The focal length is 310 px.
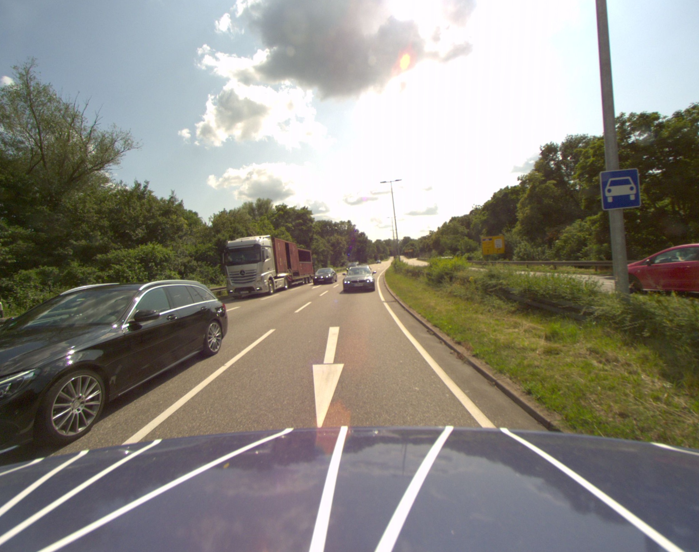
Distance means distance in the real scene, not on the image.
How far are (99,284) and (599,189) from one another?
22060 millimetres

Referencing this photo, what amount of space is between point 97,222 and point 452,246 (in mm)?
63044

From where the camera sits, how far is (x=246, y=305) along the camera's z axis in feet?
52.4

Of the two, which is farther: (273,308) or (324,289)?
(324,289)

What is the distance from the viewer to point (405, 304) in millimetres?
11458

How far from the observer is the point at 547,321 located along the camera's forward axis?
6.34 m

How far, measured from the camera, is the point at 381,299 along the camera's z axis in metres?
14.5

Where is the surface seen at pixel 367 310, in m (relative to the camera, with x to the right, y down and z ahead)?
(0.65, 1.25, 11.41)

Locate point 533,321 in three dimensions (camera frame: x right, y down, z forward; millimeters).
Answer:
(3876, 957, 6627)

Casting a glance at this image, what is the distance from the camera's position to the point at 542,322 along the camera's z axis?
6.39m

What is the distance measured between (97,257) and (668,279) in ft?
89.3

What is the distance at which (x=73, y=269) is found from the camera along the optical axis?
55.8 feet

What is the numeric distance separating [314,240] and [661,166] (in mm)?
51461

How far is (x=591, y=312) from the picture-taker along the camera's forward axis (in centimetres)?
533

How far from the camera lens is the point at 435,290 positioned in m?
13.0

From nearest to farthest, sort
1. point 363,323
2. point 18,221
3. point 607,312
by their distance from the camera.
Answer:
point 607,312 < point 363,323 < point 18,221

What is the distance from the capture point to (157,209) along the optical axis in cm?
2539

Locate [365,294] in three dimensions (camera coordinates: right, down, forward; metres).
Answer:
(0.85, 1.03, 17.02)

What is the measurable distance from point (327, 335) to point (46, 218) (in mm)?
29485

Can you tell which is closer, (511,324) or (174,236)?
(511,324)

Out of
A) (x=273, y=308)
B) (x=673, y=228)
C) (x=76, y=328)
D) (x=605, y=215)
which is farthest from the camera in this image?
(x=673, y=228)

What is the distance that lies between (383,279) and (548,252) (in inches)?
611

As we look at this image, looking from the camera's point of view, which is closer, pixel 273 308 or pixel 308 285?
pixel 273 308
